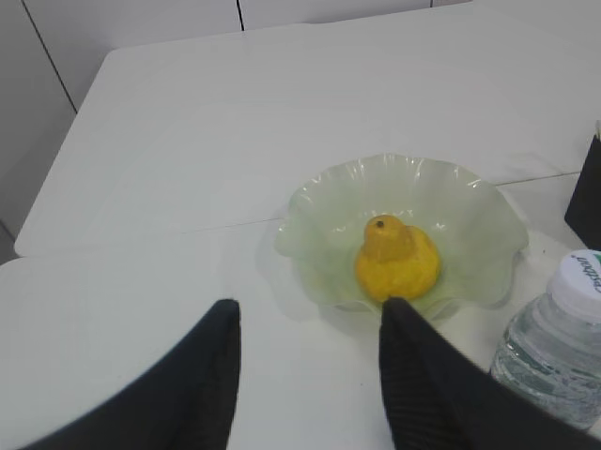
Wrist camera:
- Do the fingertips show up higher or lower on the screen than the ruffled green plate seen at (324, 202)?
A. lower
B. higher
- A
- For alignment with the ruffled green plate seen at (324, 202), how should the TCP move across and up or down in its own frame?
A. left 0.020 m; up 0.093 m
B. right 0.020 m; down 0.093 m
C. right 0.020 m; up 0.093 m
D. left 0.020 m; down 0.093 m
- B
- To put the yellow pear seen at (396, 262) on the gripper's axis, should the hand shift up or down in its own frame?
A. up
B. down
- B
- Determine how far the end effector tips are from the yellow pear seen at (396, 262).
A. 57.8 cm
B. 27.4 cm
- B
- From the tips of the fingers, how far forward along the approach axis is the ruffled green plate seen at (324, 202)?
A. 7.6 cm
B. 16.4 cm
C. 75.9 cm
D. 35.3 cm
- D
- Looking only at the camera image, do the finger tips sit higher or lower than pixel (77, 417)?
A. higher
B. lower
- A
